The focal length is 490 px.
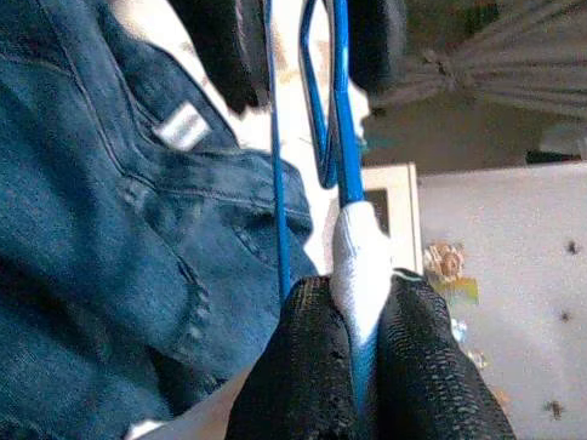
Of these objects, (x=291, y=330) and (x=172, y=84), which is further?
(x=172, y=84)

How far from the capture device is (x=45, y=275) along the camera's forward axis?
15.0 cm

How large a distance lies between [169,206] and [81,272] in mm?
115

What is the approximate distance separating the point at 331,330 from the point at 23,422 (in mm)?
139

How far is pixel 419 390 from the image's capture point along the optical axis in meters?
0.061

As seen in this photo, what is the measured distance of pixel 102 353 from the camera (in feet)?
0.645

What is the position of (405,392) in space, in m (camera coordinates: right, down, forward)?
(0.015, 0.022, 0.063)

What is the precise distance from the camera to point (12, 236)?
14.1cm

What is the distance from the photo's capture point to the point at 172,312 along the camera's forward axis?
186 millimetres

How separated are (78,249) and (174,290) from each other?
0.043 meters

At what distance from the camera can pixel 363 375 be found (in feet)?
0.231

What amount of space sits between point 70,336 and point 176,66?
15.8 centimetres

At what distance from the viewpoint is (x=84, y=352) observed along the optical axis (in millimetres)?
188

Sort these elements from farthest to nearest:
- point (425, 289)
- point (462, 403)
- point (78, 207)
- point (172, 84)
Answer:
point (172, 84), point (78, 207), point (425, 289), point (462, 403)

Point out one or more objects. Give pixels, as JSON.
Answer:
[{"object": "blue hanger", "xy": [340, 137]}]

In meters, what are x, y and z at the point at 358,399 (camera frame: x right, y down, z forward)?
(0.009, 0.026, 0.069)

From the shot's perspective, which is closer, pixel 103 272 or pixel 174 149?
pixel 103 272

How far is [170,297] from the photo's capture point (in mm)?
185
